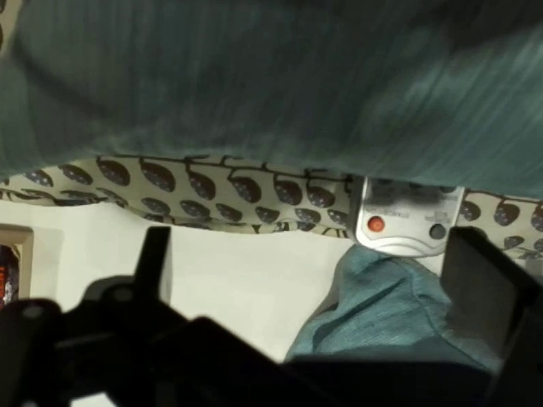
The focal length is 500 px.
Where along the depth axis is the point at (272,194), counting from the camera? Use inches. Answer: It's 10.1 inches away.
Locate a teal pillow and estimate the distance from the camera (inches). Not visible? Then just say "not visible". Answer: (281,75), 4.7 inches
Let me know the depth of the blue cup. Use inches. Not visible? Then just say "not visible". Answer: not visible
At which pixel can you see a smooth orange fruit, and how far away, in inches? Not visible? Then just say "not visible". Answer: not visible
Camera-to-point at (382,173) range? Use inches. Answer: Roughly 6.3 inches.
